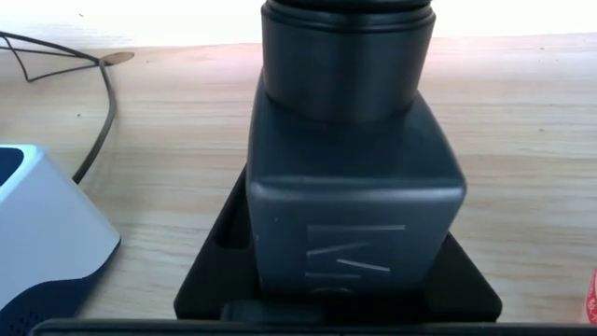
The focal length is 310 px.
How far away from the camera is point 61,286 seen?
0.12m

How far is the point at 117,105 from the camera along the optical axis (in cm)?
28.1

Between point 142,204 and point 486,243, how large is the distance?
0.19 metres

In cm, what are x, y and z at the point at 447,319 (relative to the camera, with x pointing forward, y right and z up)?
(6.5, 3.2, -3.2)

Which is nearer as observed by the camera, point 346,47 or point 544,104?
point 346,47

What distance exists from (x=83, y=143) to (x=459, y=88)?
0.978 ft

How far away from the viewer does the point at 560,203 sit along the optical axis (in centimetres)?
14.8

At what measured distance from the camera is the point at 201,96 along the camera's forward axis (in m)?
0.27

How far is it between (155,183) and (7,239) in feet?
0.31

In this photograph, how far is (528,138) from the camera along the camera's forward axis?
0.602 ft

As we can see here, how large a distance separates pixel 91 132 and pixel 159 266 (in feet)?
0.55

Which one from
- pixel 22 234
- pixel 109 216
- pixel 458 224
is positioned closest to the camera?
pixel 22 234

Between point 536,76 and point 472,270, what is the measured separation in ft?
0.76

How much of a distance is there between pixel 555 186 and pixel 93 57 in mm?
471

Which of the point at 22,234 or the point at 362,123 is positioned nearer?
the point at 362,123

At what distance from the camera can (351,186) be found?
52 millimetres

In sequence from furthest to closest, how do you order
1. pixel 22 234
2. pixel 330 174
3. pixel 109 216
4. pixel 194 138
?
pixel 194 138
pixel 109 216
pixel 22 234
pixel 330 174

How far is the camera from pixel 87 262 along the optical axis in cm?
13.3

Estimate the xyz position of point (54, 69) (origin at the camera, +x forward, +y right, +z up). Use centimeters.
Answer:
(36.0, -29.5, 11.9)

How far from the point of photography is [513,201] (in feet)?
0.50

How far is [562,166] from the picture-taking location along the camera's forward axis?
0.17 m

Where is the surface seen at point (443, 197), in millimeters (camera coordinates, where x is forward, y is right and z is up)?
(52, 25, -5)
